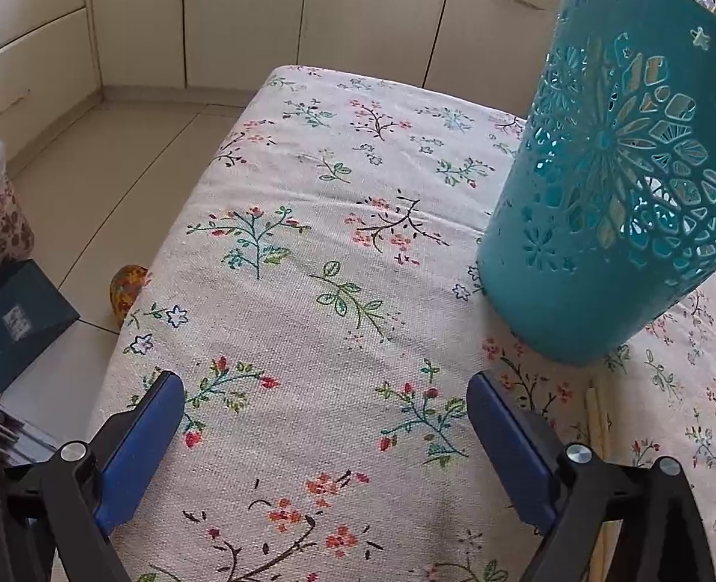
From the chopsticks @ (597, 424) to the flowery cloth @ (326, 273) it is 15.0 centimetres.
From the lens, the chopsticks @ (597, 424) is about 14.2 centimetres away.
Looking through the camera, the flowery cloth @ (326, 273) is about 16.4 centimetres away.
